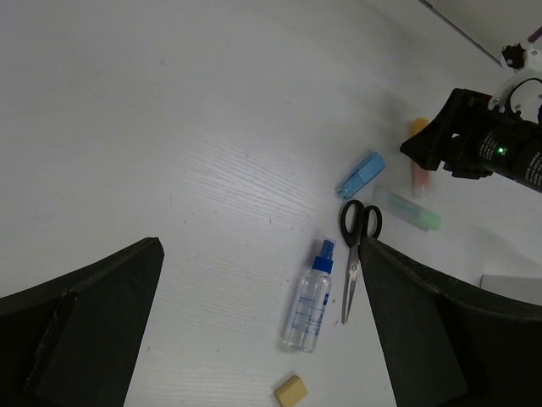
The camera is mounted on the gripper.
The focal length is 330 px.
Would the blue-capped bottle at pixel [303, 324] go between two walls 66 mm apart?
A: Yes
B: No
A: Yes
Give the 3D distance separating the black-handled scissors at pixel [352, 235] and the blue-capped bottle at pixel [303, 324].
A: 129 mm
B: 260 mm
A: 129 mm
how long is the thing, the blue-capped bottle at pixel [303, 324]
A: 33 mm
B: 65 mm
C: 127 mm
C: 127 mm
What's the camera's distance to the black-handled scissors?
A: 257 mm
B: 156 mm
C: 94 mm
D: 425 mm
D: 425 mm
